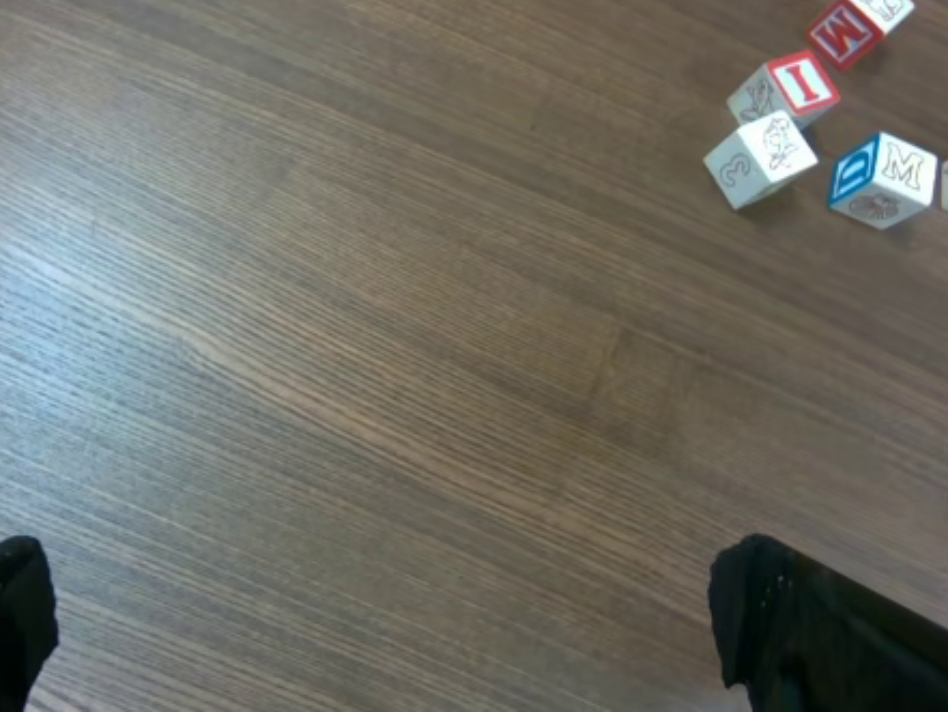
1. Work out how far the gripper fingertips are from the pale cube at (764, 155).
Roughly 29.6 cm.
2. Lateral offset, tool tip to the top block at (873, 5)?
For the top block at (873, 5): 24.2 cm right.
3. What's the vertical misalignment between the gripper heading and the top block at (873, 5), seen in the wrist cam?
You need 6.5 cm up.
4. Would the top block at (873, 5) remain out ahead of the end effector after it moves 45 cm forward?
No
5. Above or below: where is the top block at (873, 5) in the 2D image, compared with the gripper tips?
The top block at (873, 5) appears above the gripper tips in the 2D image.
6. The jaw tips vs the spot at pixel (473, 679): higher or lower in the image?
In the image, the jaw tips appear higher than the spot at pixel (473, 679).
